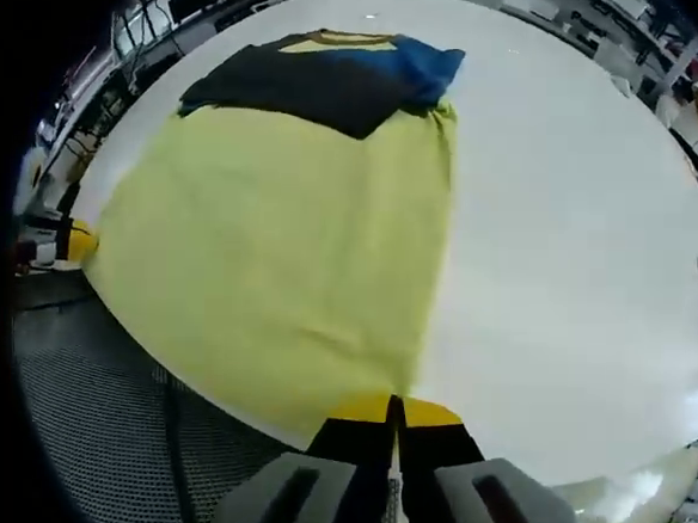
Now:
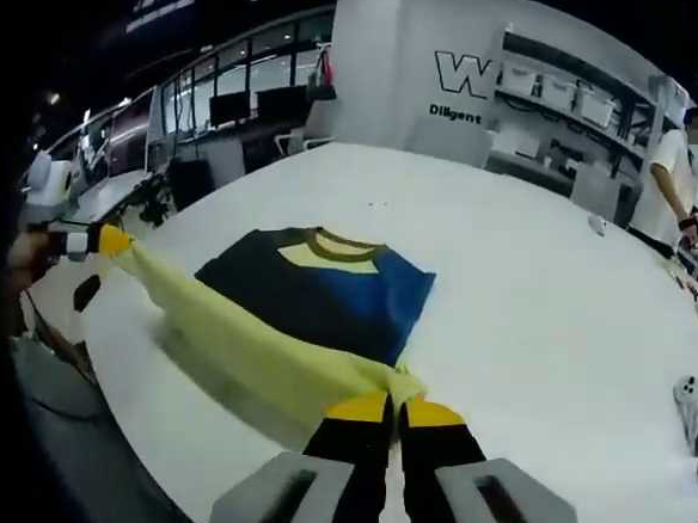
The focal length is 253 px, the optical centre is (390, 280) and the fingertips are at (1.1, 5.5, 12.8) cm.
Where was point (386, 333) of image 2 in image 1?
[419, 85]
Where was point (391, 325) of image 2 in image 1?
[423, 79]
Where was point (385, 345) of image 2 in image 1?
[418, 93]
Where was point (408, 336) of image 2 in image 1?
[443, 92]
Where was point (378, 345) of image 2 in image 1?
[411, 94]
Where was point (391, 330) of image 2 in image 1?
[424, 83]
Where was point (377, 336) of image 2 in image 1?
[408, 88]
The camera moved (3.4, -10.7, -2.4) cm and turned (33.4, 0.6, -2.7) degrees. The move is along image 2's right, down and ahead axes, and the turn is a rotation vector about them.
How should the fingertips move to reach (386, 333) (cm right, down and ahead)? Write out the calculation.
In image 1: (419, 85)
Lens distortion: too large to triangulate
Depth ≈ 26.8 cm
Right of the camera ≈ -0.4 cm
Down from the camera ≈ 5.8 cm
From the fingertips = (right, down, depth) - fingertips = (-0.4, 5.8, 26.8) - (1.1, 5.5, 12.8) = (-1.5, 0.3, 14.0) cm
Would the fingertips close on that exact spot? no
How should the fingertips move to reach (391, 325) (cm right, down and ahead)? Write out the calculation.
In image 1: (423, 79)
Lens distortion: too large to triangulate
Depth ≈ 27.6 cm
Right of the camera = (x - centre x) × depth / focal length = (391 - 390) × 27.6 / 253 = 0.1 cm
Down from the camera = (y - centre y) × depth / focal length = (325 - 280) × 27.6 / 253 = 4.9 cm
From the fingertips = (right, down, depth) - fingertips = (0.1, 4.9, 27.6) - (1.1, 5.5, 12.8) = (-1.0, -0.6, 14.8) cm
Would the fingertips close on that exact spot? no
